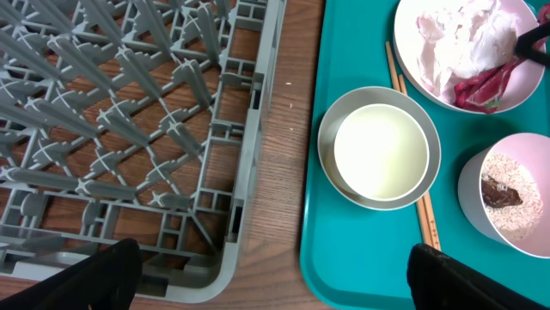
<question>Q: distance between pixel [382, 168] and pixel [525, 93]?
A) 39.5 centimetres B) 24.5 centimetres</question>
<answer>B) 24.5 centimetres</answer>
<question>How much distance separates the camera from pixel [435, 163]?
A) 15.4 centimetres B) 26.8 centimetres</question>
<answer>B) 26.8 centimetres</answer>
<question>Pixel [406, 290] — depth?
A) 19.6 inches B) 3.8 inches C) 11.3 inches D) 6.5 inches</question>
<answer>C) 11.3 inches</answer>
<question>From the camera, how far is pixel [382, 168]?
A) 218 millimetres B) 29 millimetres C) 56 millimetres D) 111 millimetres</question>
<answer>A) 218 millimetres</answer>
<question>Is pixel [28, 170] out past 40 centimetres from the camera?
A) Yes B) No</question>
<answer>B) No</answer>
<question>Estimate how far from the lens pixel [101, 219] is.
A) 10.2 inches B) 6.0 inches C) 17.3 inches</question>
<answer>A) 10.2 inches</answer>
